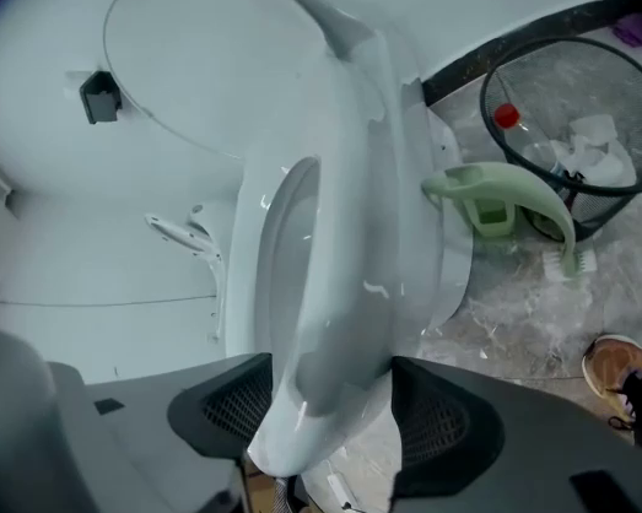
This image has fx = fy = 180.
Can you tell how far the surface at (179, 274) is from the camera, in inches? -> 50.0
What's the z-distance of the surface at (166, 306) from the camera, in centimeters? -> 116.3
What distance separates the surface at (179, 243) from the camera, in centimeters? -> 89.3
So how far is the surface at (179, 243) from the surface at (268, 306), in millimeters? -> 929
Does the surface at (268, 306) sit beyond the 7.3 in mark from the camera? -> Yes
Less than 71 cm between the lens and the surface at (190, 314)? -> No
